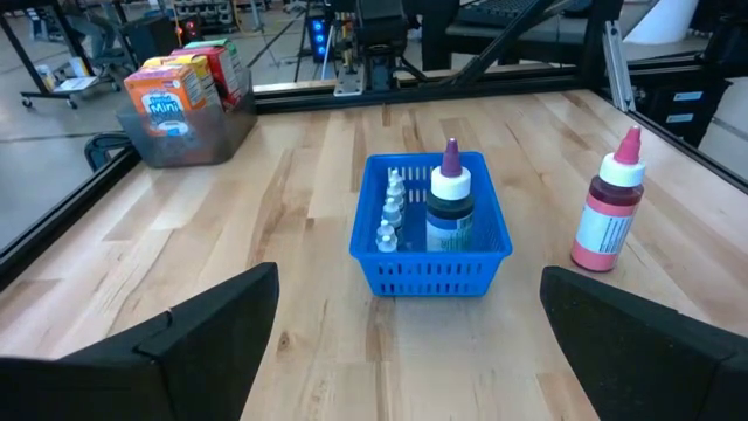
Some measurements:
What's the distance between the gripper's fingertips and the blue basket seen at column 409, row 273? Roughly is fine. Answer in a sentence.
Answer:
The blue basket seen at column 409, row 273 lies roughly 17 cm from the fingertips.
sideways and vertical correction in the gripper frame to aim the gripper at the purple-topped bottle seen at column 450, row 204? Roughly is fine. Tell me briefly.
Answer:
Move 4 cm right and 3 cm down.
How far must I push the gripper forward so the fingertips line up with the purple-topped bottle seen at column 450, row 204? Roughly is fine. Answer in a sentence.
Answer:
The gripper's remaining advance to be level with the purple-topped bottle seen at column 450, row 204 is 15 cm.
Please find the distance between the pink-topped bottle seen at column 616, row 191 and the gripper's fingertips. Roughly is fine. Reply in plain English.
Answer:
Distance from the fingertips to the pink-topped bottle seen at column 616, row 191: 23 cm.
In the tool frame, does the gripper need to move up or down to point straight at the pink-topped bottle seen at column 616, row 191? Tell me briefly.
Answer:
Go down.
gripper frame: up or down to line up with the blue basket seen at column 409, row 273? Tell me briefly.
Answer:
You'd move down.
